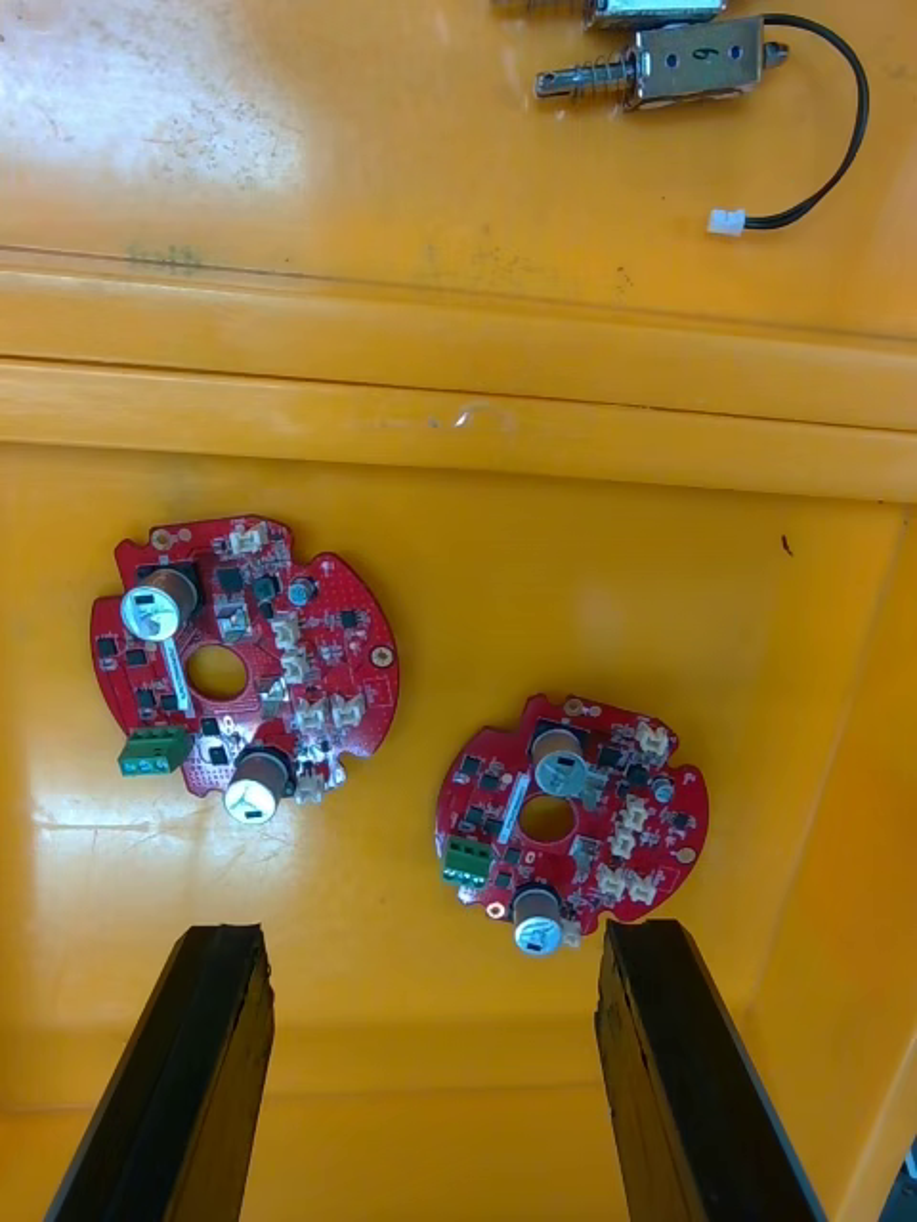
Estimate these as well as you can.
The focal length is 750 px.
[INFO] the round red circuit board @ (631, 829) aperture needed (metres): 0.09
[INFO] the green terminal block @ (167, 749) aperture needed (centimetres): 2
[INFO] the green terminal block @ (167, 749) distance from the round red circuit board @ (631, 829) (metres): 0.15
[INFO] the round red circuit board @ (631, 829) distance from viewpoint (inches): 10
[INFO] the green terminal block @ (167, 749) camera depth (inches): 9
